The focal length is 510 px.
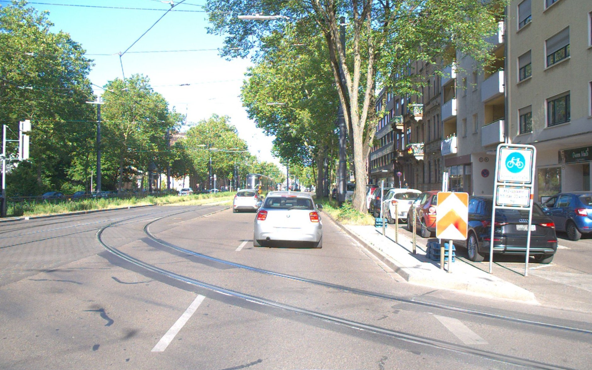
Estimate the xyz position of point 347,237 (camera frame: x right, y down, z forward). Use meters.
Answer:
(1.64, 1.57, 15.96)

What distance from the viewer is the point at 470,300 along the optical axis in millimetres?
6687

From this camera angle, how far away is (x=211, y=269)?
9113 mm

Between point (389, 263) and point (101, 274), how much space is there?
5347 millimetres

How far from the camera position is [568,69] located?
22.6 metres

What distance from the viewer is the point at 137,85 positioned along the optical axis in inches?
2738

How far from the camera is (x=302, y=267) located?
9362mm

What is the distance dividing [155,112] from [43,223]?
53610mm

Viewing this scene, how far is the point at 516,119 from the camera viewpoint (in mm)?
28285

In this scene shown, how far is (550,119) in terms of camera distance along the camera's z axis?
975 inches

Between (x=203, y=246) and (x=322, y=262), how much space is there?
150 inches

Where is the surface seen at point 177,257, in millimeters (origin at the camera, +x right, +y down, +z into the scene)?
(-2488, 1465, 10677)

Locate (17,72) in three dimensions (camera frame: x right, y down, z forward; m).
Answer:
(-23.71, -9.15, 43.27)

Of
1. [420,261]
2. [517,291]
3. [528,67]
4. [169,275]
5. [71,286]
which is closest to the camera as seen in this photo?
[517,291]

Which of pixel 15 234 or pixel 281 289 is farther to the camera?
pixel 15 234

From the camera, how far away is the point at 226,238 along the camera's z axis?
14443 mm

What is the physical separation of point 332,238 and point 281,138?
201 ft

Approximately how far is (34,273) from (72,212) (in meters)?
20.9

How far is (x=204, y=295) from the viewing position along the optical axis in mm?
6945

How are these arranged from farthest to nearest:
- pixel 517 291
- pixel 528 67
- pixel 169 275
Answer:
1. pixel 528 67
2. pixel 169 275
3. pixel 517 291

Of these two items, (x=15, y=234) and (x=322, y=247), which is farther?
(x=15, y=234)

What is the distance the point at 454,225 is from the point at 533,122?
805 inches
